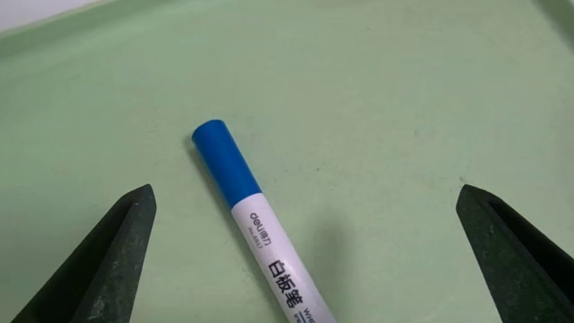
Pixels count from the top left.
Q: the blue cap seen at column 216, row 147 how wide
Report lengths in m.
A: 0.015 meters.
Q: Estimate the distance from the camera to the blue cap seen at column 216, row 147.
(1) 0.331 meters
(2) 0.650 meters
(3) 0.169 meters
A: 3
